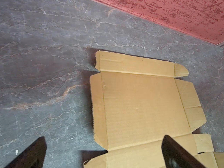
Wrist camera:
the depth at the paper box near 142,109? A rough figure will do.
30 cm
Camera view: the paper box near 142,109 left or right of the gripper?
right
